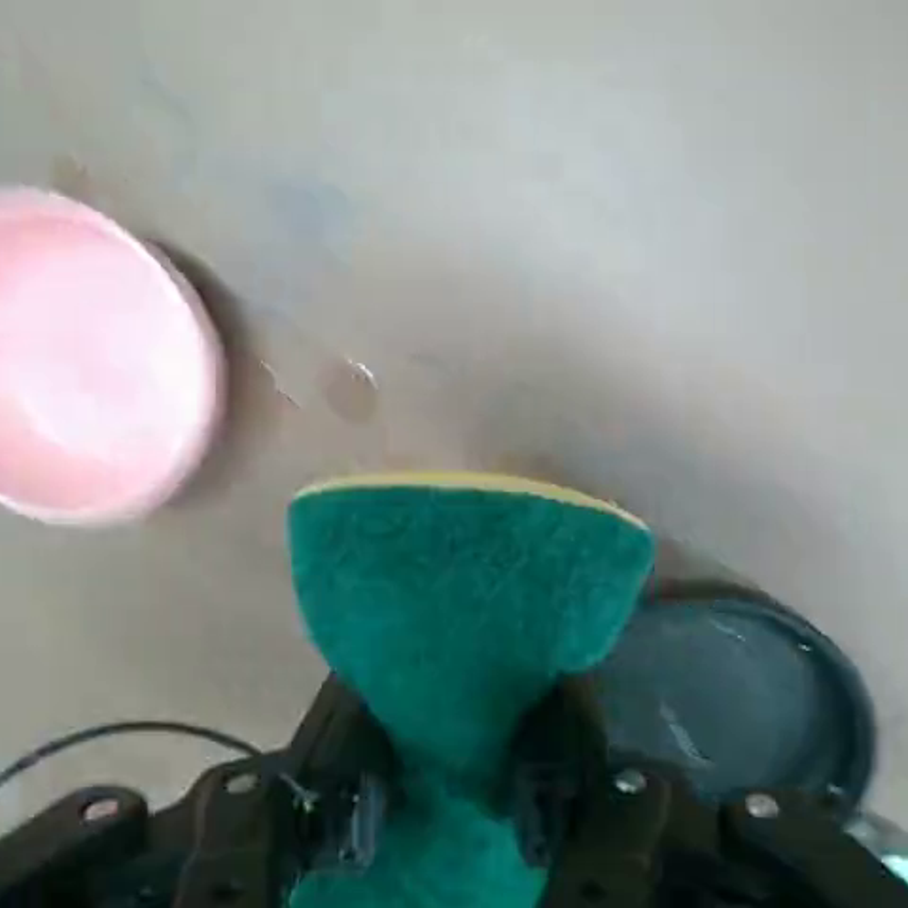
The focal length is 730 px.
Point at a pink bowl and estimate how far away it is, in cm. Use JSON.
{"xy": [55, 358], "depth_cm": 34.0}
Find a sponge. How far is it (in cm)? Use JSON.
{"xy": [460, 606], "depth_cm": 12.1}
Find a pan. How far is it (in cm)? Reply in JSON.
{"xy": [734, 695], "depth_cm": 36.5}
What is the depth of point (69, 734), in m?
0.41
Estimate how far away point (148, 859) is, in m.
0.09
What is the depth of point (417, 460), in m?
0.35
